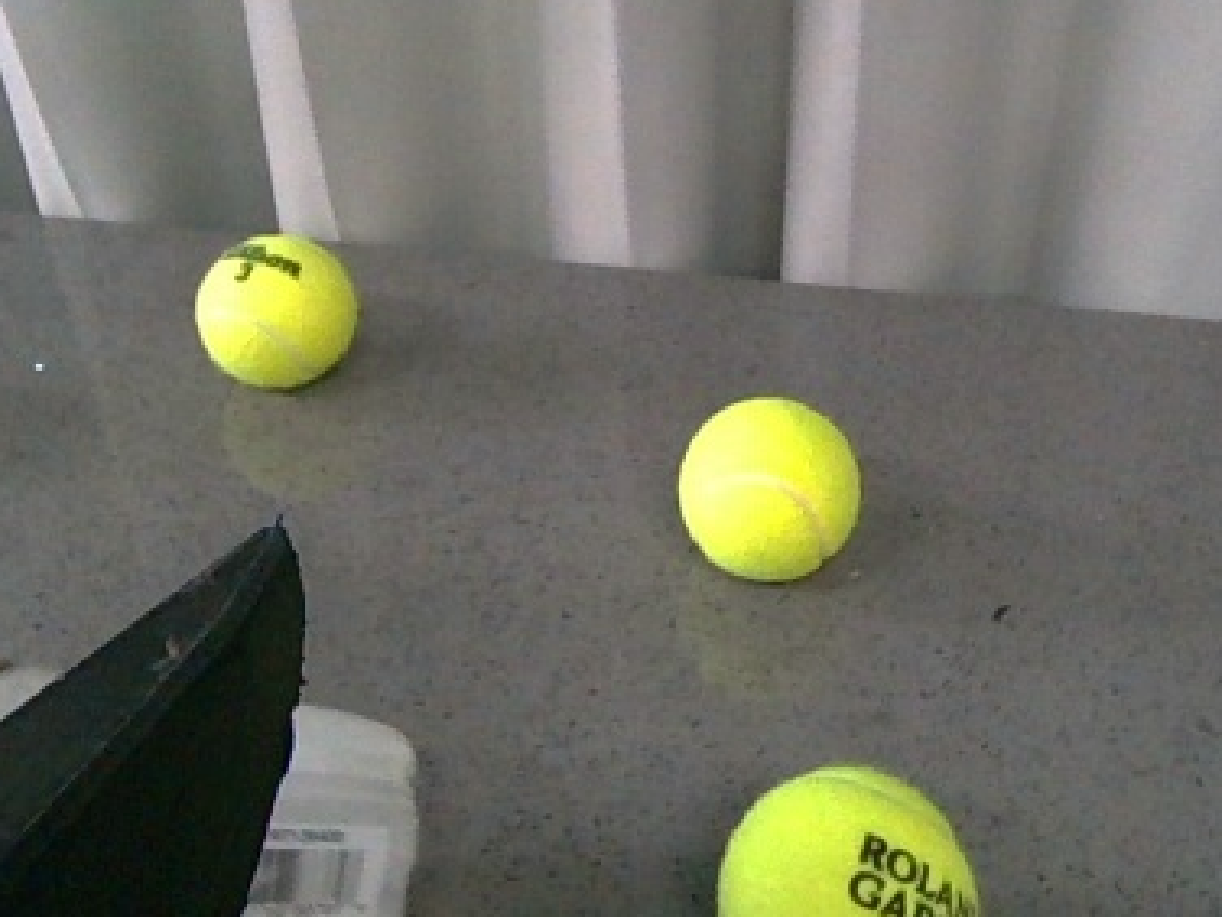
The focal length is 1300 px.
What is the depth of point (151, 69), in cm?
70.5
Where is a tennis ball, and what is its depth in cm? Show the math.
Pixel: (849, 908)
Opposite edges: (719, 905), (979, 905)
Size in pixels = 979 − 719 = 260 px
True size ≈ 6.4 cm
Depth = focal length × true size ÷ size in pixels = 1300 × 6.4 ÷ 260 = 32.0 cm
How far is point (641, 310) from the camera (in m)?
0.663
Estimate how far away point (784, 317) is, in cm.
66.1
